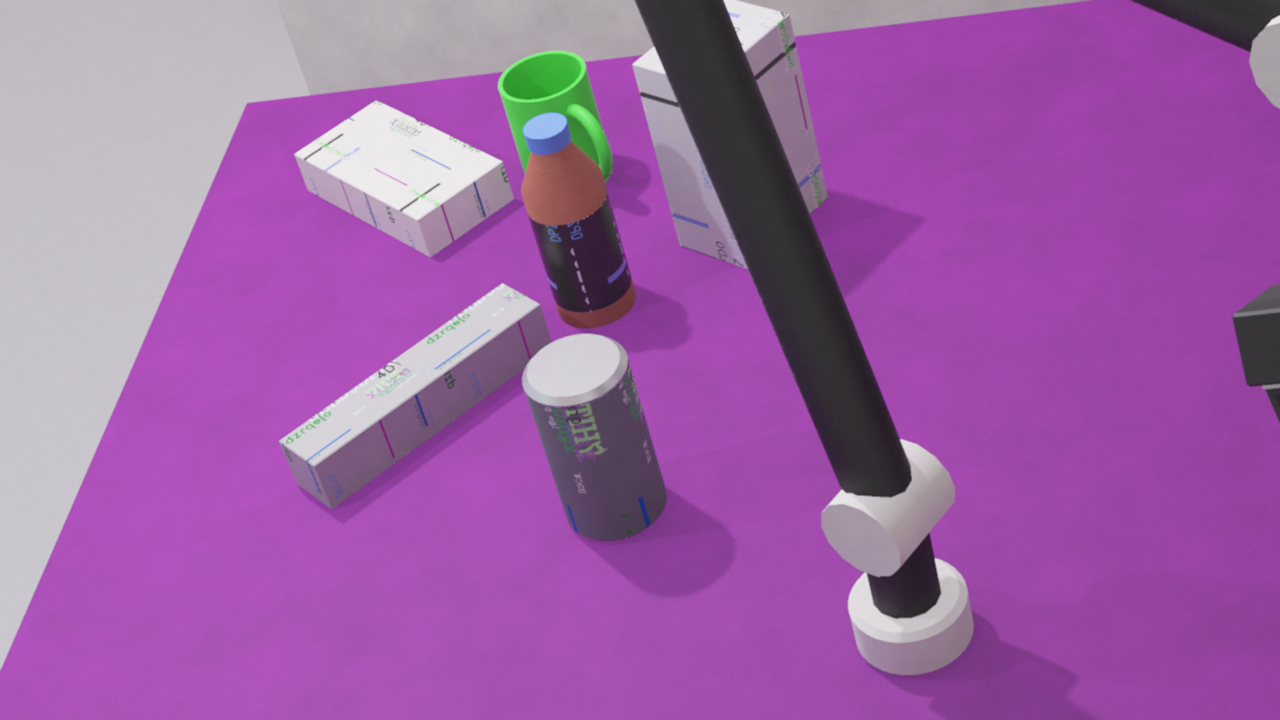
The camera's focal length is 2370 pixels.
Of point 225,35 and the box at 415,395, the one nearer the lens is the box at 415,395.
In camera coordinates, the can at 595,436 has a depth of one hundred forty-three centimetres.
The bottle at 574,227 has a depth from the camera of one hundred sixty-one centimetres.
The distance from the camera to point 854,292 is one hundred sixty-three centimetres.
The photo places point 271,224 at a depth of one hundred eighty-six centimetres.
